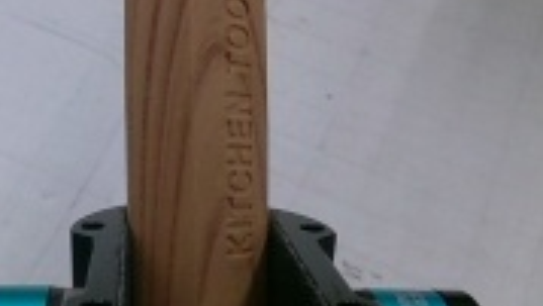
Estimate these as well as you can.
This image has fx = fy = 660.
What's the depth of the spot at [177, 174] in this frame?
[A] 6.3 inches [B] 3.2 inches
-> [B]
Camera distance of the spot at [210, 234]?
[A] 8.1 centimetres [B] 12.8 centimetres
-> [A]
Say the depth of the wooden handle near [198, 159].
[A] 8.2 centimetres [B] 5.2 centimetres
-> [A]
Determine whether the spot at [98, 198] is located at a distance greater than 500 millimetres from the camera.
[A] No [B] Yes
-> [A]
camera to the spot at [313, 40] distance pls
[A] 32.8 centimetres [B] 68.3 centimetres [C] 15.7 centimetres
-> [A]
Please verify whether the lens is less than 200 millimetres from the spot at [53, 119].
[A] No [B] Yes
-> [A]
